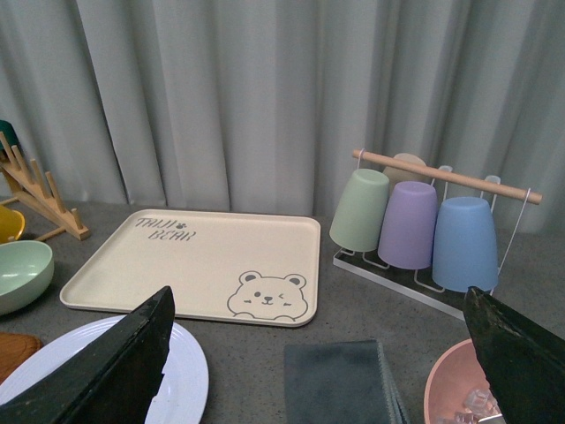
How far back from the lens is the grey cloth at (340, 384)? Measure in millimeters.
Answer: 381 millimeters
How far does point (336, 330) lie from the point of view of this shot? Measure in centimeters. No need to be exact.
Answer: 46 centimeters
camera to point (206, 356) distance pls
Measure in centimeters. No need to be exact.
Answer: 43 centimeters
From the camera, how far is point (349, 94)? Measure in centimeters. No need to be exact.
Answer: 61 centimeters
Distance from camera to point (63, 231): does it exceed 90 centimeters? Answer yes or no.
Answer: no
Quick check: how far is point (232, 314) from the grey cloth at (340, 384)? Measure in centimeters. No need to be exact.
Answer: 17 centimeters
